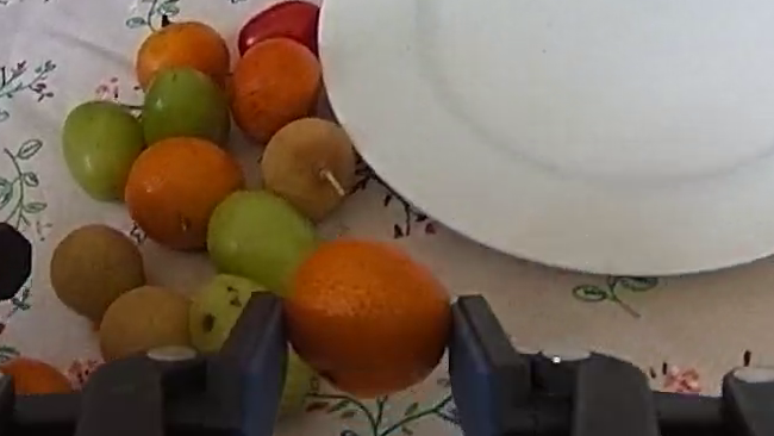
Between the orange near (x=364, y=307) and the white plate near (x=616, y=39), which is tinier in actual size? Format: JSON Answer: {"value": "orange"}
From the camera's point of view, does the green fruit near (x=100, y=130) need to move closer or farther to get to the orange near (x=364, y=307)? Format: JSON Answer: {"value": "closer"}
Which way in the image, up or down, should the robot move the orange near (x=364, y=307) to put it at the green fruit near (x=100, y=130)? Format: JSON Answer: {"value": "up"}
